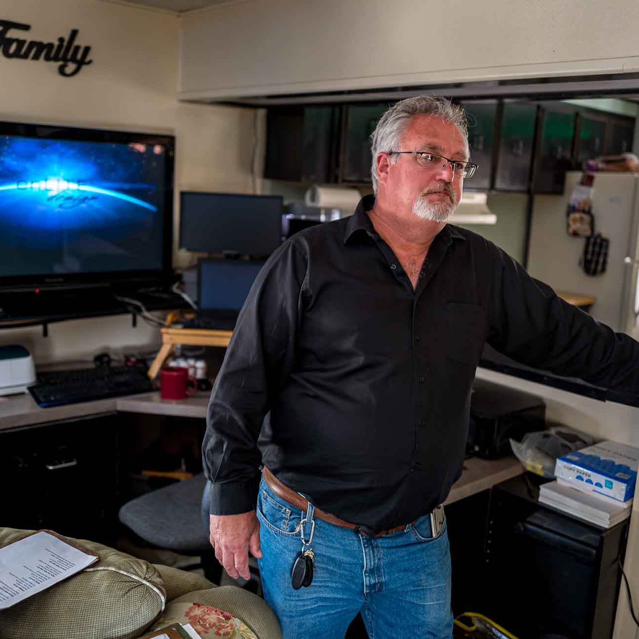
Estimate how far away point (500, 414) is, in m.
2.30
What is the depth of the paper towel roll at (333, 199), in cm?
351.8
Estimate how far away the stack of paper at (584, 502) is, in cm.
198.2
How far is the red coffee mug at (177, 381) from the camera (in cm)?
272.3
